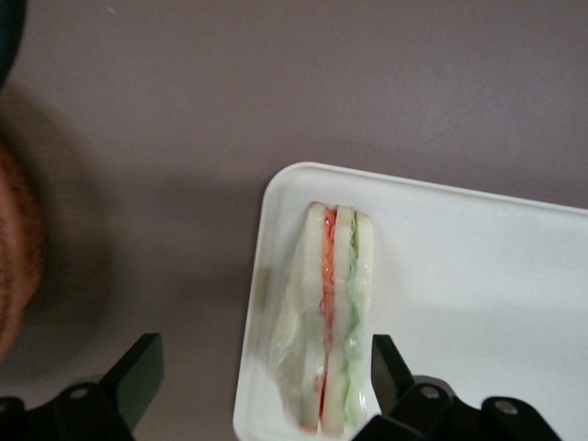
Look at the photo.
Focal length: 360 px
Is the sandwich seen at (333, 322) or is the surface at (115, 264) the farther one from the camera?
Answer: the surface at (115, 264)
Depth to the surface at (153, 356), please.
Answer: roughly 5.6 inches
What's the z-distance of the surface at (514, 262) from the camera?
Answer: roughly 10.7 inches
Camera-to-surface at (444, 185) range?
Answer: roughly 10.5 inches
